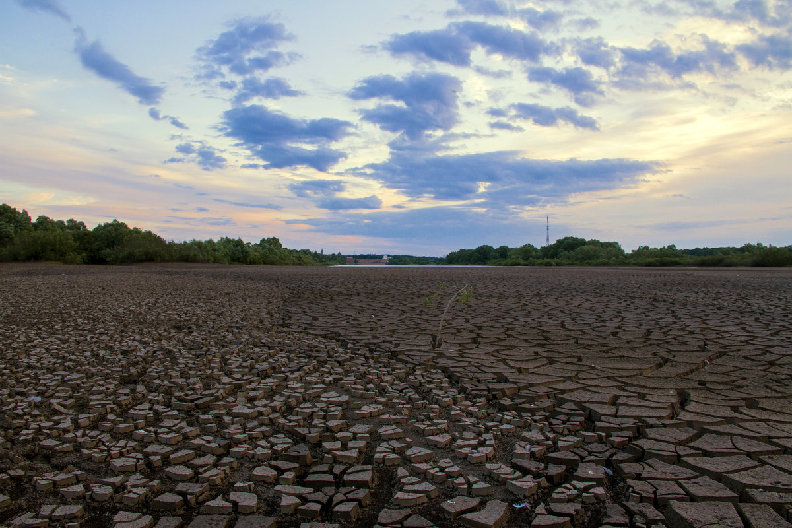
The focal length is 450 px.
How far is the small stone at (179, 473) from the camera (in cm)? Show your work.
Edge pixels: (164, 472), (194, 472)
Physical size ≈ 15.5 cm
Size in pixels = 194 - 164 = 30 px
Depth = focal length · physical size / size in pixels = 450 · 15.5 / 30 = 232.5 cm
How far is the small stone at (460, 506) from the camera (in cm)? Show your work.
Edge pixels: (443, 513), (479, 498)
Physical size ≈ 17.7 cm
Size in pixels = √((479 - 443)² + (513 - 498)²) = 39 px
Depth = focal length · physical size / size in pixels = 450 · 17.7 / 39 = 204.2 cm
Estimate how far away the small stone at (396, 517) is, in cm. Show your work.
Edge pixels: (378, 514), (410, 514)
Physical size ≈ 14.4 cm
Size in pixels = 410 - 378 = 32 px
Depth = focal length · physical size / size in pixels = 450 · 14.4 / 32 = 202.5 cm
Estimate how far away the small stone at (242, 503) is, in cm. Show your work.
Edge pixels: (229, 500), (257, 500)
Physical size ≈ 13.4 cm
Size in pixels = 257 - 229 = 28 px
Depth = focal length · physical size / size in pixels = 450 · 13.4 / 28 = 215.4 cm
